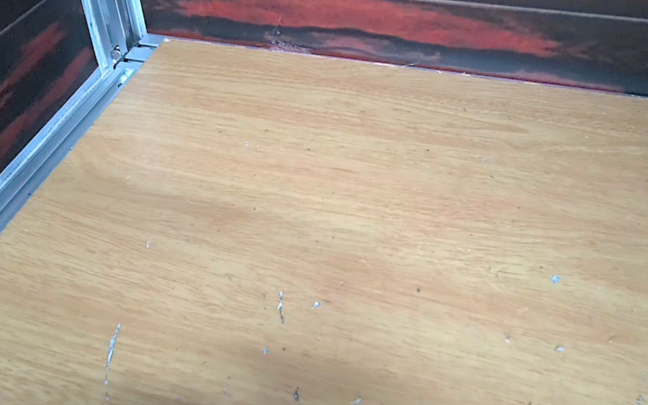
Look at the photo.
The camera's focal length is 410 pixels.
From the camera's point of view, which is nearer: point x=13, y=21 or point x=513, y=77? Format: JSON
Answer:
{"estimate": "point x=13, y=21"}
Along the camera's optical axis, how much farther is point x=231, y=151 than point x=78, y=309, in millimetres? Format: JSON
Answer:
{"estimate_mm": 107}
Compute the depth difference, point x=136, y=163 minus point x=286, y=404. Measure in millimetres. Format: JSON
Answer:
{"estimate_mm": 105}
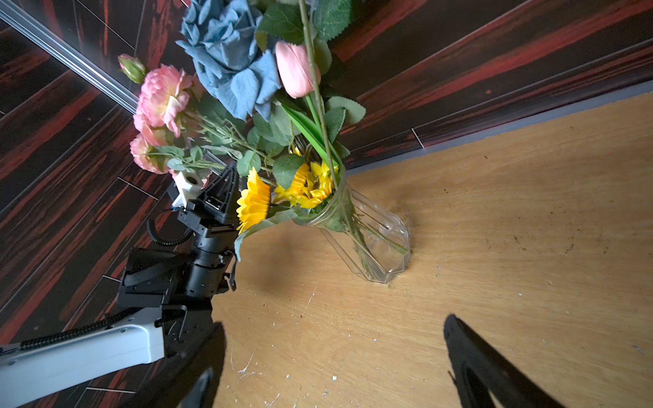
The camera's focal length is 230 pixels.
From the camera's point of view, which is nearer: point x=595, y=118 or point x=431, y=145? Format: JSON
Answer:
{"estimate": "point x=595, y=118"}
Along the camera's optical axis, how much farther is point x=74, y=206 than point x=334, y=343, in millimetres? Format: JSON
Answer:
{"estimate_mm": 227}
